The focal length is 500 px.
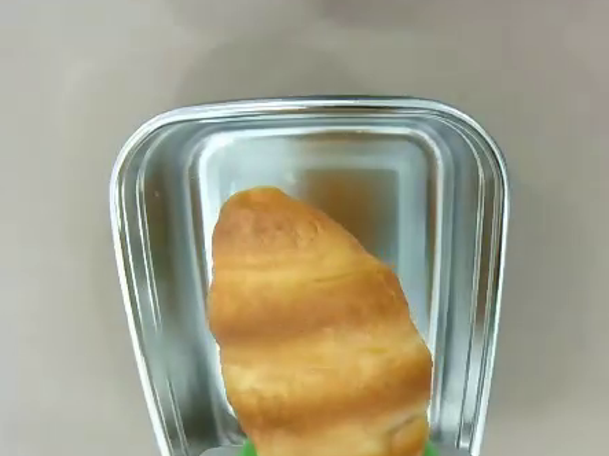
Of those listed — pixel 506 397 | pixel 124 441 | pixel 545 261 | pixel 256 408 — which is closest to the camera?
pixel 256 408

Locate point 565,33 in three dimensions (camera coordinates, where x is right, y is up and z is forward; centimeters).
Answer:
(10.6, 8.2, 17.7)

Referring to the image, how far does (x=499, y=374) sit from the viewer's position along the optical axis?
22.8 centimetres

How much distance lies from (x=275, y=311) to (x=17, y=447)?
29.2 centimetres

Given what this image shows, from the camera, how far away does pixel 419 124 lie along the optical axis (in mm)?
189

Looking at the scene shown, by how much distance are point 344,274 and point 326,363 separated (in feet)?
0.061

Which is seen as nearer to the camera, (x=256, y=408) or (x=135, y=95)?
(x=256, y=408)

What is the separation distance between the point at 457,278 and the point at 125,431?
0.203 metres

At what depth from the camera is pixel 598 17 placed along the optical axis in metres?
0.172

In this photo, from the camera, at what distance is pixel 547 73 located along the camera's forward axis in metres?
0.183

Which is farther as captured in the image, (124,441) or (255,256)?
(124,441)

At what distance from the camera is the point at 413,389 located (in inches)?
3.98

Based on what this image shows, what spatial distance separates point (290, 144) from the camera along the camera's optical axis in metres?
0.198

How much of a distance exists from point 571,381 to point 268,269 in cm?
20.4

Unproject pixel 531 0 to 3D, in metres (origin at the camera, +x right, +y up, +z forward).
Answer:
(0.090, 0.094, 0.174)

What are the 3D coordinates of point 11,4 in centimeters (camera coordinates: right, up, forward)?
(-13.9, 10.6, 19.1)

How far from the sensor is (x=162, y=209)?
18.8 cm

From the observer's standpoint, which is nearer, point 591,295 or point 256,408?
point 256,408

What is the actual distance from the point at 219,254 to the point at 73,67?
14.6 cm

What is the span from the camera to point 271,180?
0.667ft

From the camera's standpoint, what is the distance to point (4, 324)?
246 millimetres

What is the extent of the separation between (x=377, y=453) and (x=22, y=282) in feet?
0.713

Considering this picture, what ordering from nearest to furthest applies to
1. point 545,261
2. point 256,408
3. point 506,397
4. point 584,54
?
point 256,408 < point 584,54 < point 545,261 < point 506,397
